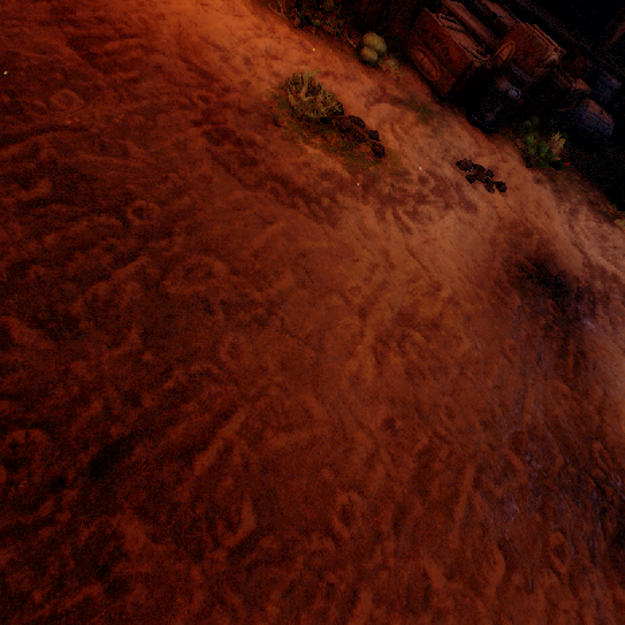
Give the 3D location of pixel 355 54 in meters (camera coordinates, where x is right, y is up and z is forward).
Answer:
(0.54, 3.14, 5.13)

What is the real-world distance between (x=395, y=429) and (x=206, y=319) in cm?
124

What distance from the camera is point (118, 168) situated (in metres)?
2.68

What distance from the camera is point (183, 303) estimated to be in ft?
7.75

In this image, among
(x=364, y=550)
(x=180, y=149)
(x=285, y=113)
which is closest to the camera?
(x=364, y=550)

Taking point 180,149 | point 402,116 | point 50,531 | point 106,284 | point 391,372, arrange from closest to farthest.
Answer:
point 50,531 < point 106,284 < point 391,372 < point 180,149 < point 402,116

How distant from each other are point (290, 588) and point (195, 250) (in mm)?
1797

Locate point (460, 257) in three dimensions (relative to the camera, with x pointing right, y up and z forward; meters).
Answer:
(1.31, 0.49, 3.68)

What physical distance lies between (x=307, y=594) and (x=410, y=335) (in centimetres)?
165

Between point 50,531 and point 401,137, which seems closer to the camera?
point 50,531

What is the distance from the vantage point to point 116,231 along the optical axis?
7.97 ft

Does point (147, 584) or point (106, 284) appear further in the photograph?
point (106, 284)

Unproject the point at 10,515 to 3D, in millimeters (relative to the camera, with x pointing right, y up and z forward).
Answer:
(-1065, -717, 1628)

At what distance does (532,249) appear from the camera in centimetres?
438

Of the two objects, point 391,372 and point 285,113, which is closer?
point 391,372

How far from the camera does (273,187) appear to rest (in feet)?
10.5

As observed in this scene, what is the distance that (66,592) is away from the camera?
1.56 meters

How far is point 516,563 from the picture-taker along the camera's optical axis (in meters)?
2.32

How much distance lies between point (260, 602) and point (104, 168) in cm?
243

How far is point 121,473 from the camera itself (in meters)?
1.83

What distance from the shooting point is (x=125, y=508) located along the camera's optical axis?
69.4 inches

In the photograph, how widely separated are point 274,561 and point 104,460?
82 cm

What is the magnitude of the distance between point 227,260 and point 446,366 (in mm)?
1618
